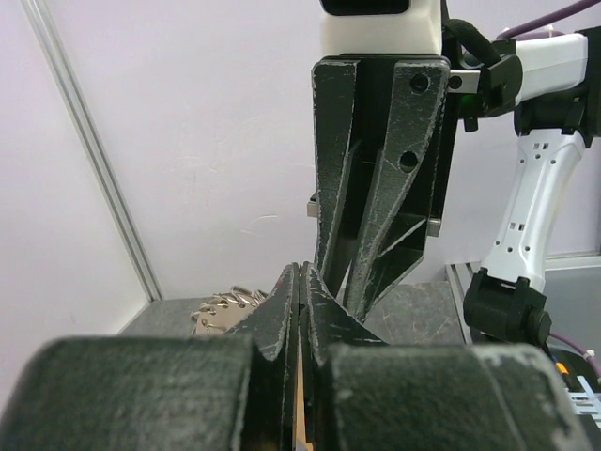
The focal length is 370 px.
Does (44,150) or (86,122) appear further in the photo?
(86,122)

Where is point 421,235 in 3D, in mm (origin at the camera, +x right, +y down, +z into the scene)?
(62, 5, 199)

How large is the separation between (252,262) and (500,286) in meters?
0.564

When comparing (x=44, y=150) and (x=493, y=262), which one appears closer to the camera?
(x=493, y=262)

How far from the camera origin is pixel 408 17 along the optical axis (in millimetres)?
159

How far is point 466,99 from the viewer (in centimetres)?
26.9

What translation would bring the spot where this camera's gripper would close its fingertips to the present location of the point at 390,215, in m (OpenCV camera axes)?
(0.038, -0.024, 0.011)

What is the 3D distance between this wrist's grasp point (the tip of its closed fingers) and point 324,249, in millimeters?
20

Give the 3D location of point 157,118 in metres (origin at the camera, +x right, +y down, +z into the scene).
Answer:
(-0.317, -0.230, 0.780)

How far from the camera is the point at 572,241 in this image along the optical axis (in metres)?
0.717

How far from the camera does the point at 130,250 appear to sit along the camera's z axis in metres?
0.907

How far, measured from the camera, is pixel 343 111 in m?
0.169

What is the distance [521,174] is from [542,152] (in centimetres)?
3.2

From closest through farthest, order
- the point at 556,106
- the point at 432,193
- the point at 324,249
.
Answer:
the point at 324,249 → the point at 432,193 → the point at 556,106

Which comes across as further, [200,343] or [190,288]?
[190,288]

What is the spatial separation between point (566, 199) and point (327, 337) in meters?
0.786

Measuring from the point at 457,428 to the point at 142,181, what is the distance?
91.3 centimetres

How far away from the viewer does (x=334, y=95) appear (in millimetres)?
169

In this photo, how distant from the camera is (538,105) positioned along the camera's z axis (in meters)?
0.435

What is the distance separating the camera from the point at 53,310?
703mm

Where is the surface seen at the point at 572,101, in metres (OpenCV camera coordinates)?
(0.306, -0.144, 0.417)

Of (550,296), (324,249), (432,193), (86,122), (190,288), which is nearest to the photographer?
(324,249)

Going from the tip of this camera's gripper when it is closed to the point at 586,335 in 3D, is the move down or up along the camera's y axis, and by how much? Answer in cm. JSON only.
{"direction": "down", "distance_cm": 13.9}

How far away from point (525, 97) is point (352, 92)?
27.0 cm

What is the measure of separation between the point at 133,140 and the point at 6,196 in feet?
0.863

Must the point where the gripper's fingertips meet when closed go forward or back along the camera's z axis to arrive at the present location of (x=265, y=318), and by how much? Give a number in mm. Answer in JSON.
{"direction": "back", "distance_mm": 58}

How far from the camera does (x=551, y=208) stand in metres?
0.430
